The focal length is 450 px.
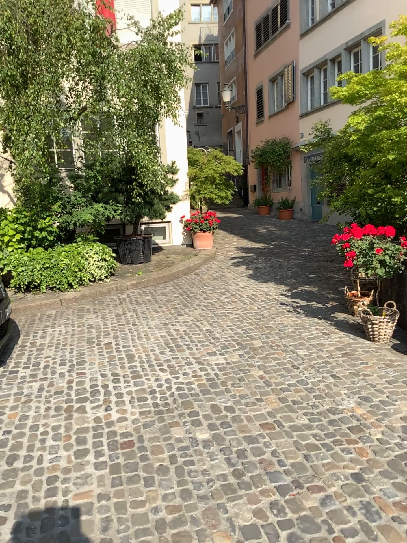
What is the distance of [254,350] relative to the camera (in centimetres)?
421

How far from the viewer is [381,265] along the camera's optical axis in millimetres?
4480

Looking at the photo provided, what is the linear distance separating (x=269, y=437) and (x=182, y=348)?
1.73 m

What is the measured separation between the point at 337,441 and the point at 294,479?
0.47 m

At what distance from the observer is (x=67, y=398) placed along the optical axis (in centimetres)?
331

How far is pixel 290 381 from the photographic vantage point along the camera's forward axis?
3.51m

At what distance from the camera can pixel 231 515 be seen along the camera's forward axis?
2.11 metres

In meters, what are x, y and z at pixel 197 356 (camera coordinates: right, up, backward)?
(-0.07, -0.79, -4.10)

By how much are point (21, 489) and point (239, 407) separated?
4.75ft

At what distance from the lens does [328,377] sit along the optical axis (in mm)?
3553

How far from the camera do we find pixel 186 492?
227 cm

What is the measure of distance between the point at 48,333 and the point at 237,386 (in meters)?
2.48

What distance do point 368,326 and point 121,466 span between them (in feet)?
9.29

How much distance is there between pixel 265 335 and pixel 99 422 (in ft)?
6.93

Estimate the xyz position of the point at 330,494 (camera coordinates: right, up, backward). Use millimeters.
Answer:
(625, -1109, -2227)

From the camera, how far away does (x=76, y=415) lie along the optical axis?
3062 millimetres

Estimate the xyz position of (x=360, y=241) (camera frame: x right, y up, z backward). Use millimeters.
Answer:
(1508, 271, -4352)

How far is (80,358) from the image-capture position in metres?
4.12
